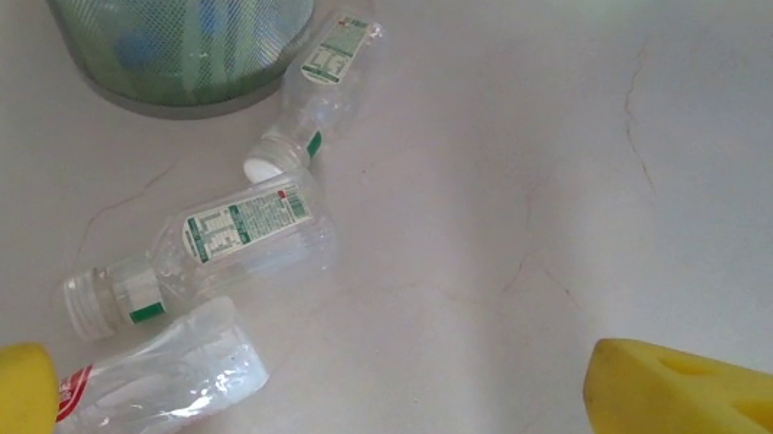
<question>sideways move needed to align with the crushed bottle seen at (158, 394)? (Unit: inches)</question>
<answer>3.1 inches to the left.</answer>
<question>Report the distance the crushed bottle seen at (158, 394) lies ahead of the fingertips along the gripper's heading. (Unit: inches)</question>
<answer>5.4 inches.</answer>
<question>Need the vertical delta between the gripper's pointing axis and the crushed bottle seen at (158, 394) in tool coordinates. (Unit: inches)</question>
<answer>6.3 inches down.</answer>
